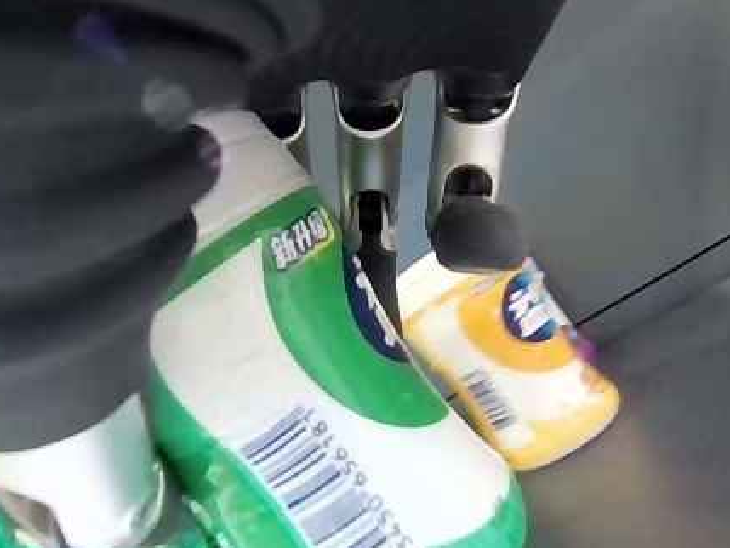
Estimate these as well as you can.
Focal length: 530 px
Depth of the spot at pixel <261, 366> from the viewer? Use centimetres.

8.5 centimetres.

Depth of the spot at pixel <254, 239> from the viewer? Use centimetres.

8.7 centimetres.

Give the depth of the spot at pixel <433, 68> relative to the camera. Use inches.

3.3 inches.

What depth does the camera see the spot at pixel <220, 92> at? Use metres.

0.062 metres.

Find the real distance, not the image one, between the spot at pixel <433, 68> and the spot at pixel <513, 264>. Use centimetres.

6.3 centimetres.

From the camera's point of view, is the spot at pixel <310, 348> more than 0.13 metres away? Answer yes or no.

No.

